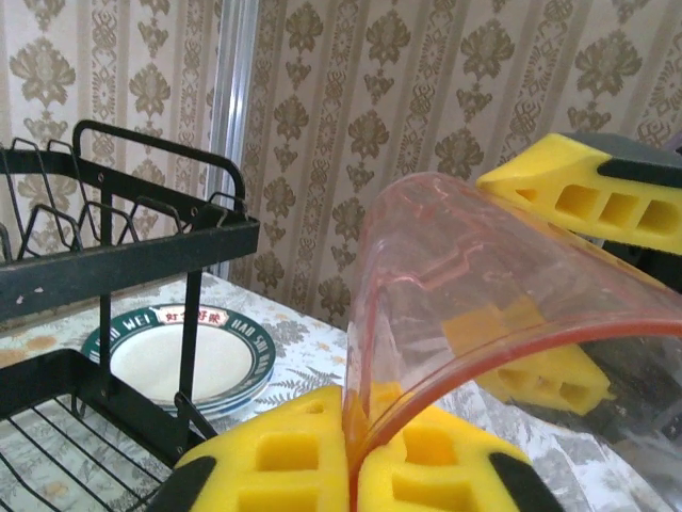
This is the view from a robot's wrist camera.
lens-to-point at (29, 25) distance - 44.3cm
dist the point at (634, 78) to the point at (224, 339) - 57.3cm
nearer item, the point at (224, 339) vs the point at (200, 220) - the point at (200, 220)
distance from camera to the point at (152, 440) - 33.3cm
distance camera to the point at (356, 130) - 63.5cm
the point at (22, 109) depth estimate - 46.0cm
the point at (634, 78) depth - 47.2cm
